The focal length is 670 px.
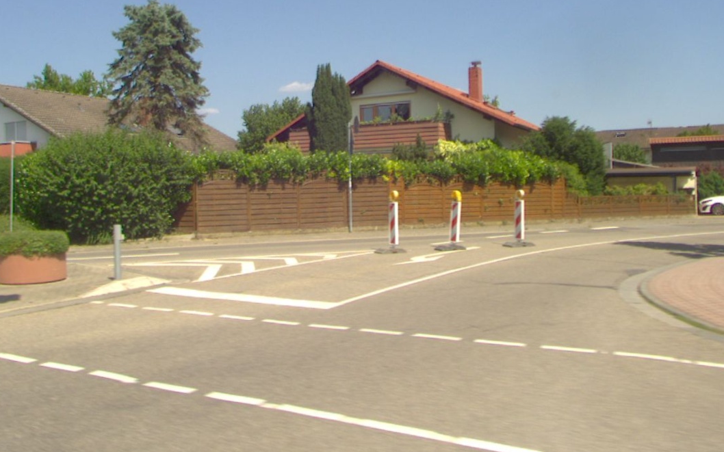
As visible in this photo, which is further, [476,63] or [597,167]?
[476,63]

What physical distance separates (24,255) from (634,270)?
11990 millimetres

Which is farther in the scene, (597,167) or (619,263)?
(597,167)

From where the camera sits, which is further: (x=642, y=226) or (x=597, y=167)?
(x=597, y=167)

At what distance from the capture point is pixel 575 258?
1691 centimetres

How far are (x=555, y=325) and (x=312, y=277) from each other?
556cm

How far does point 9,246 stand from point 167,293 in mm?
3174

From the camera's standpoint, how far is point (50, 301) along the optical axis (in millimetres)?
9633

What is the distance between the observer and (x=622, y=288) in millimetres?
11868

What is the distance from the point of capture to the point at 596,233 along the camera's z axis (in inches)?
976

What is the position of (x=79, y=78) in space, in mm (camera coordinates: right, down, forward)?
(-27591, -13782, 62954)

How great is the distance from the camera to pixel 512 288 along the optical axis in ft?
37.5

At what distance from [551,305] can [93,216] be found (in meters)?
14.5

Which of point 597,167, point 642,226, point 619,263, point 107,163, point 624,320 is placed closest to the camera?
point 624,320

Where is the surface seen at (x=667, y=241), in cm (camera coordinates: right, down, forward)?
(936, 45, 2169)

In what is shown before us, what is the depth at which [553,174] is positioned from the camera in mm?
28189

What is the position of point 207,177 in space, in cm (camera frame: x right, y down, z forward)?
(-504, -151, 2138)

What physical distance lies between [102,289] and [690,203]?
29.3m

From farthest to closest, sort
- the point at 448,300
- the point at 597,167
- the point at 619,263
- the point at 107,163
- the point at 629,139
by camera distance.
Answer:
the point at 629,139, the point at 597,167, the point at 107,163, the point at 619,263, the point at 448,300

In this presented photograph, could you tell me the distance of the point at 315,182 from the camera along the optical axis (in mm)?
23177

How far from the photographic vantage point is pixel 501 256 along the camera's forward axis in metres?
17.3

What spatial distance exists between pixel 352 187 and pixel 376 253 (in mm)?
6733

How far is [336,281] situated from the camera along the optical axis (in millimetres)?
12371
